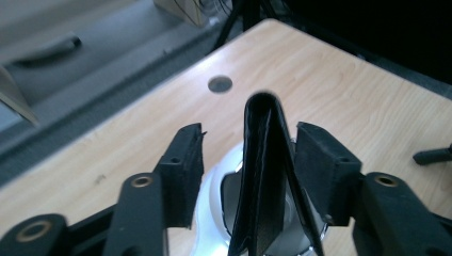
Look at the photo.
Can you tell how far the grommet near [221, 83] is from the camera in centimetres? Answer: 45.7 centimetres from the camera.
Exceeds 6.4 centimetres in width: the grommet near [221, 83]? Answer: no
How far off is the white dish near [212, 188] from whoever took this picture in centimetres? Answer: Its depth is about 23.9 centimetres.
